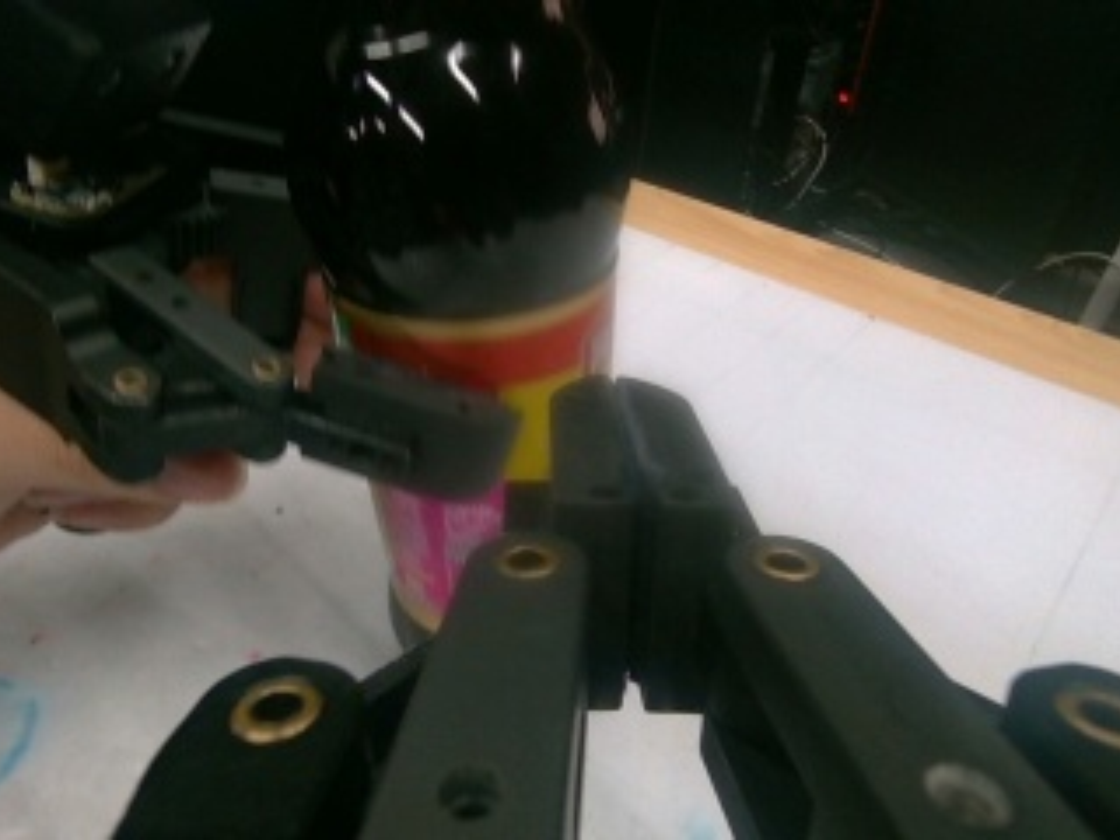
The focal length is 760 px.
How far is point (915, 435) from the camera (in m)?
0.31
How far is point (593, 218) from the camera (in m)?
0.13
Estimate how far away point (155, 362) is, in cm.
13.5
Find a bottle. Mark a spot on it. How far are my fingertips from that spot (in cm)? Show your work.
Where the fingertips would meet: pixel (612, 463), depth ≈ 11.2 cm
Bottle: pixel (453, 141), depth ≈ 12.0 cm
Forward = object depth - fingertip depth = 12.0 - 11.2 = 0.8 cm
Right of the fingertips ≈ -2.4 cm
Down from the fingertips ≈ -5.0 cm
Total distance = √(forward² + right² + down²) = √(0.8² + (-2.4)² + (-5.0)²) = 5.6 cm
